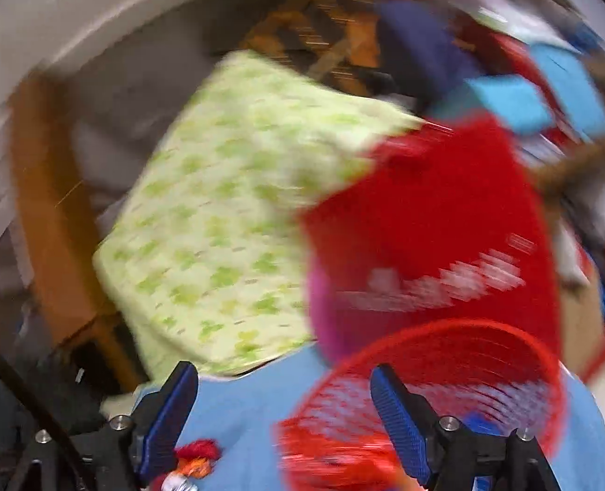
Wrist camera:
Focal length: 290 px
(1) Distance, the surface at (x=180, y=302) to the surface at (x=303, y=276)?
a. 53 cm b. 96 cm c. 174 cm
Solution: a
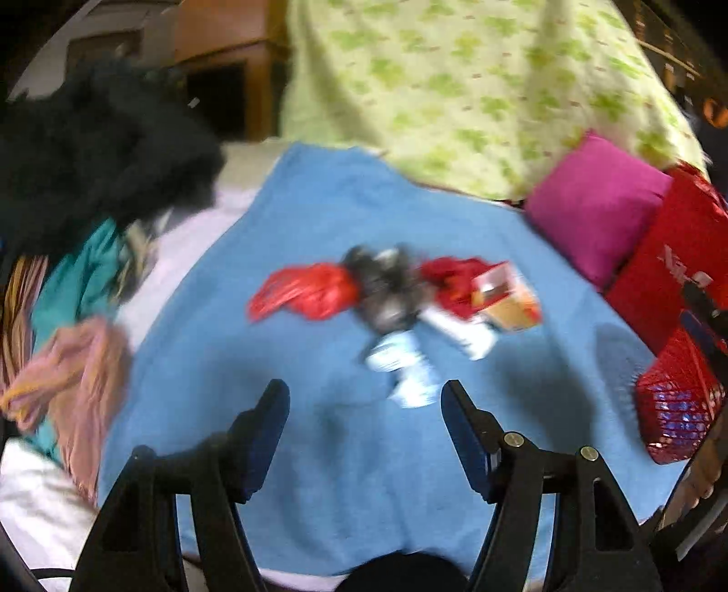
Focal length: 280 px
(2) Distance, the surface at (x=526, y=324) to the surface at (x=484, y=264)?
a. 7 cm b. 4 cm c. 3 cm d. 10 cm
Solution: d
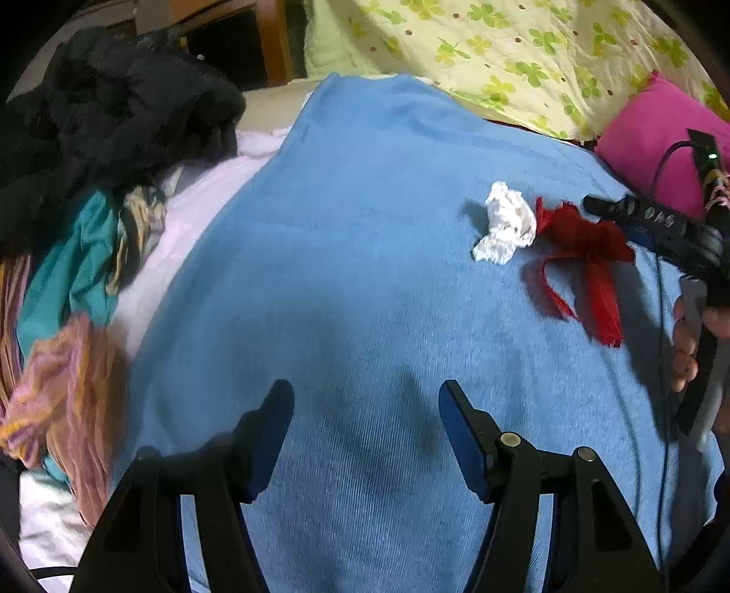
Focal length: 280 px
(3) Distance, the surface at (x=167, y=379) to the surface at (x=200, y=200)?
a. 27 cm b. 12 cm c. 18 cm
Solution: a
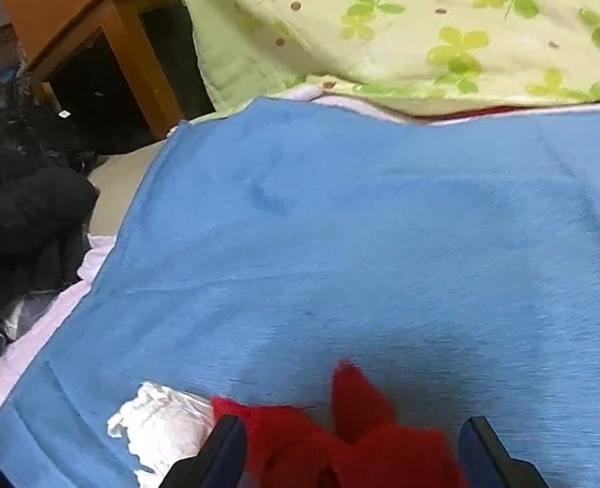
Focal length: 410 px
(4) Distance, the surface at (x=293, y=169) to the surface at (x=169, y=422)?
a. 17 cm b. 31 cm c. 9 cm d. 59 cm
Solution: b
